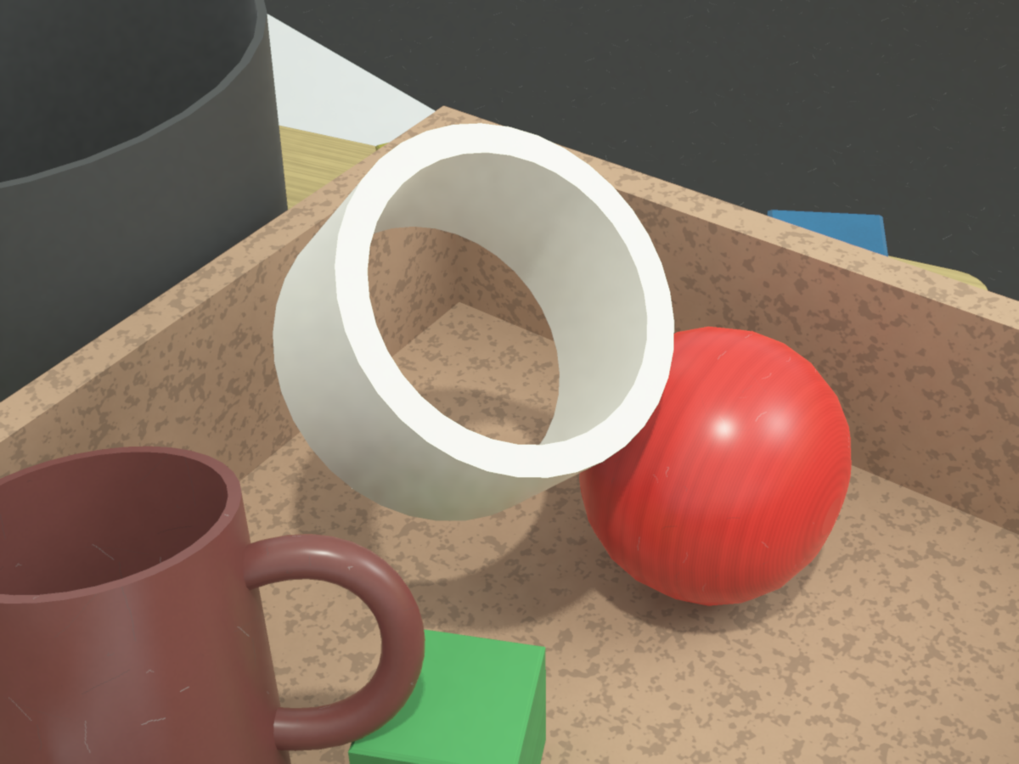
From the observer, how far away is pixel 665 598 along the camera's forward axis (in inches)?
16.60

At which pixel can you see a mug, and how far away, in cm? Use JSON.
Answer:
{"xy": [170, 621], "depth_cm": 29.6}

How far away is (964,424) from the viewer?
0.429 metres

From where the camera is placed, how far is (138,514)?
0.351 m

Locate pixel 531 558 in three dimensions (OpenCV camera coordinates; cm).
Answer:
(0.7, 5.3, 43.5)

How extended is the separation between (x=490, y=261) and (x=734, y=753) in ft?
0.674

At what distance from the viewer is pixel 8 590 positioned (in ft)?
1.117

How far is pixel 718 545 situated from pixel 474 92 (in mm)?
2305

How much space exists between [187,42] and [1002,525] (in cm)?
34.0

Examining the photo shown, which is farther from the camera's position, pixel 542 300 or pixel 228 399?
pixel 228 399

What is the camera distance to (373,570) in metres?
0.317

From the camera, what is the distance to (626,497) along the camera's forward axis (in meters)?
0.381

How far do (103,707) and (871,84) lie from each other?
2.491m

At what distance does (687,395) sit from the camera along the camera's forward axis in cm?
37.7

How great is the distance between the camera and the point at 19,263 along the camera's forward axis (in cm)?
40.8

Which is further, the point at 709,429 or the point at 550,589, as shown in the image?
the point at 550,589

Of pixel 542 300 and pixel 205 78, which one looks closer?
pixel 542 300

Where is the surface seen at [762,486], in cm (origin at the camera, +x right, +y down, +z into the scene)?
(6.5, 2.7, 37.0)
